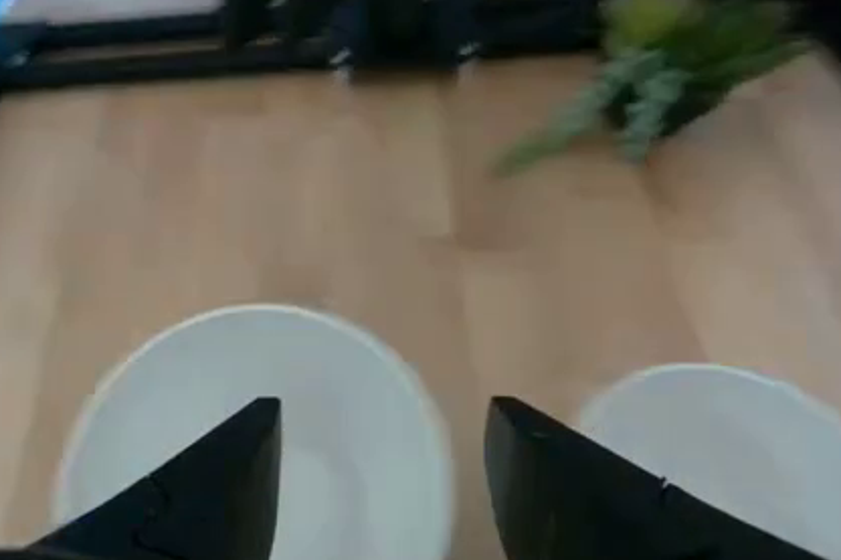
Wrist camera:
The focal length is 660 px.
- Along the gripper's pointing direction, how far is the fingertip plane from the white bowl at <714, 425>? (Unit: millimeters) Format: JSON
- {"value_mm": 195}
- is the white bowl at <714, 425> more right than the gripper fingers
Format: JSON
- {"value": true}
